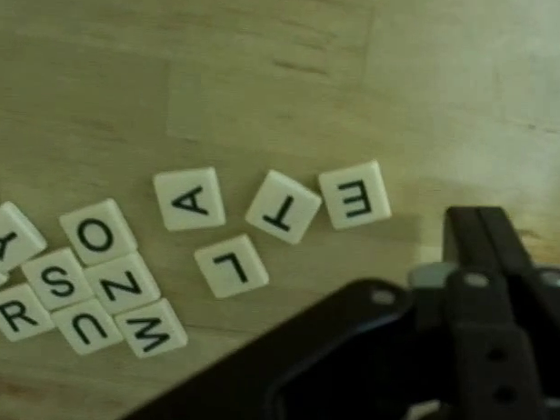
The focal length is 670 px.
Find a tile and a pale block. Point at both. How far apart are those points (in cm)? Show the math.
Tile: at (5, 235), depth ≈ 20.9 cm
Pale block: at (284, 207), depth ≈ 20.5 cm
Difference across the image ≈ 8.8 cm
Depth difference = 20.9 - 20.5 = 0.4 cm
Straight-line distance = √(difference across the image² + depth difference²) = √(8.8² + 0.4²) = 8.8 cm
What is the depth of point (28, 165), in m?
0.204
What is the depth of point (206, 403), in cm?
9.3
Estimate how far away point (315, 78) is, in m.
0.192
